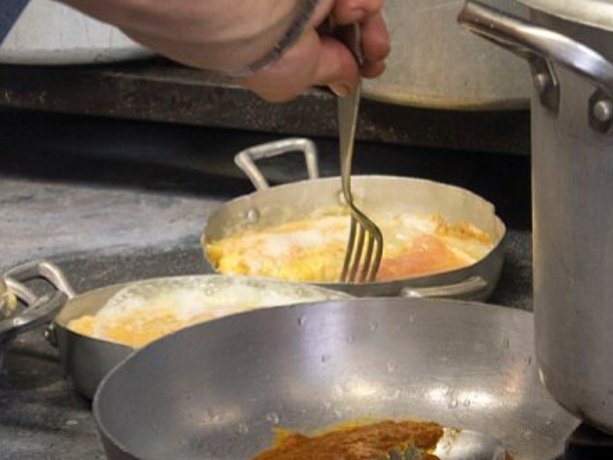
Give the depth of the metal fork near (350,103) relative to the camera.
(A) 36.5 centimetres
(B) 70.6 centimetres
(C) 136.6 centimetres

C

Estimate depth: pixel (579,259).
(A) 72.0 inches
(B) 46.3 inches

B

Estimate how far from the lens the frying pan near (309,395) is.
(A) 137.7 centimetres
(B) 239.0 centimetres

A

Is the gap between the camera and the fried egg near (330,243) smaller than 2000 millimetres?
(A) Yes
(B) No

A

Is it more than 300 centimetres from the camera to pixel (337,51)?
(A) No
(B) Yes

A

